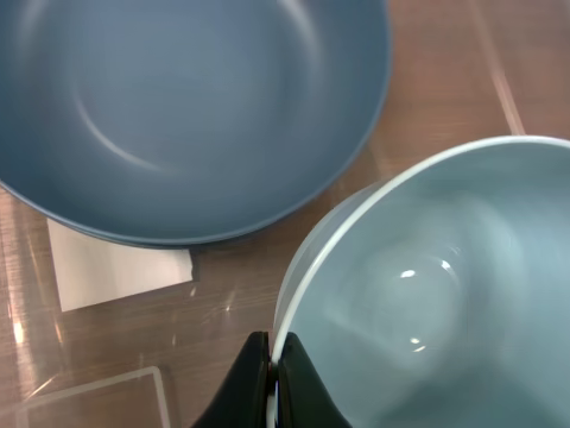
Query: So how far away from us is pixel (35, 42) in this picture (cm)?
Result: 19.7 cm
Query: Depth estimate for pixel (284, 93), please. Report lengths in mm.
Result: 226 mm
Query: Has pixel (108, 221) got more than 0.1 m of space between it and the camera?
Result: yes
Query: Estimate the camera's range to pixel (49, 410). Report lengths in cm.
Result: 19.4 cm
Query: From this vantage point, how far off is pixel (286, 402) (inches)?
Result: 2.5 in
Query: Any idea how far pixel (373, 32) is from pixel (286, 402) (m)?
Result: 0.187 m
